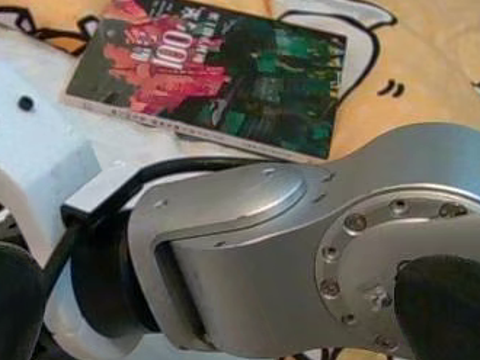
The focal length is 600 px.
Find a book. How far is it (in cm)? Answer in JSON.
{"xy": [240, 80], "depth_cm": 47.1}
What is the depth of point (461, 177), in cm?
15.4
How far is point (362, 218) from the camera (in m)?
0.162
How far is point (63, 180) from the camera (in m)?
0.214
